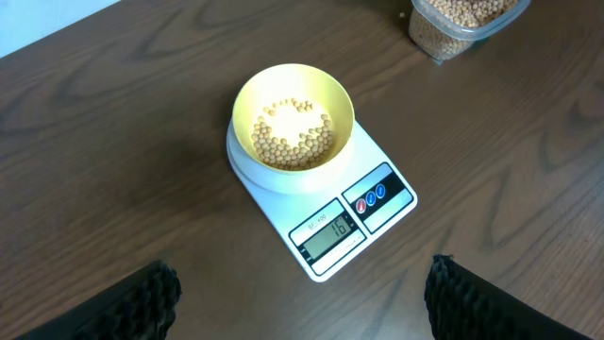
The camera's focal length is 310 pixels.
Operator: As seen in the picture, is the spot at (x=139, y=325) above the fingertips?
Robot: No.
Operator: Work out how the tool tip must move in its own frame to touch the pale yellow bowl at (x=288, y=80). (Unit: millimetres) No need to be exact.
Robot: Left by 17 mm; up by 14 mm; forward by 270 mm.
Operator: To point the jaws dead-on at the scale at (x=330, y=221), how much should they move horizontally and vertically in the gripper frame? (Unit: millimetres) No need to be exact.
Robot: Right by 29 mm; down by 123 mm.
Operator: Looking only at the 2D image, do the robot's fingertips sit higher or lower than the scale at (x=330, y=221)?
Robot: Lower.
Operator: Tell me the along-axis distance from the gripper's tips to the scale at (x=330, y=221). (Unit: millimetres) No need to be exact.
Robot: 203 mm.
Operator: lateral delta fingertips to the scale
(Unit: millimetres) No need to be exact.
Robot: Right by 29 mm.
